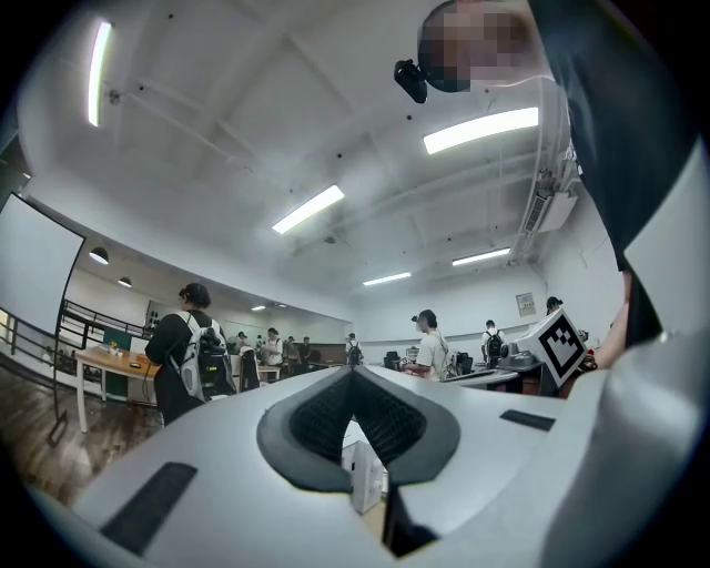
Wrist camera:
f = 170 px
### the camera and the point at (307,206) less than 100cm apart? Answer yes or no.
no

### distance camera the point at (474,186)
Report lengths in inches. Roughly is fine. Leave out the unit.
84

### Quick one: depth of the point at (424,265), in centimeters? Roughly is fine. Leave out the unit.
440

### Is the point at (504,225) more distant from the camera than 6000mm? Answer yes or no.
no

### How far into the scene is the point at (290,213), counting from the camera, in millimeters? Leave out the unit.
2008

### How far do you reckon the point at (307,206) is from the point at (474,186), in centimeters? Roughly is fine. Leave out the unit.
260

